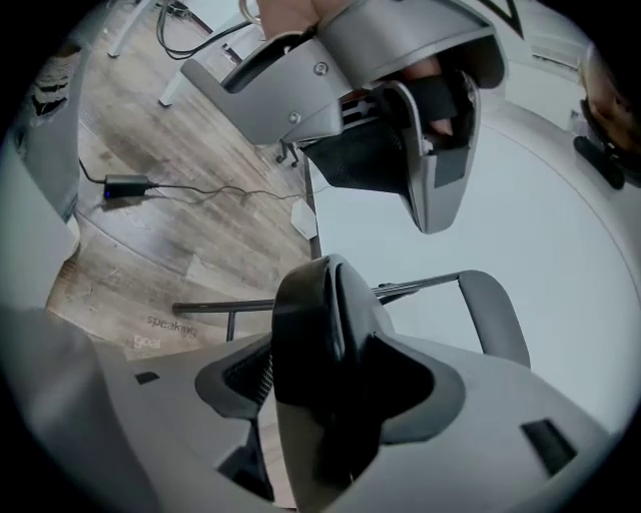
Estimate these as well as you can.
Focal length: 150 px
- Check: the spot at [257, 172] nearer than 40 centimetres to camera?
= no
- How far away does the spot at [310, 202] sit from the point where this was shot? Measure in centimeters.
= 123.1
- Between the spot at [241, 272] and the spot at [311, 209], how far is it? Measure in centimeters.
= 84.9
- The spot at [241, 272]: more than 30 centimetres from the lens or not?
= yes
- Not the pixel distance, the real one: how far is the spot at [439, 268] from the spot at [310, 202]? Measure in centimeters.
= 103.1
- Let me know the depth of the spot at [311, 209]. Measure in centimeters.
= 117.8
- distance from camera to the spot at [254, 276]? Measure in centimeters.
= 51.3
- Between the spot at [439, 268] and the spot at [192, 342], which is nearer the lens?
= spot at [192, 342]
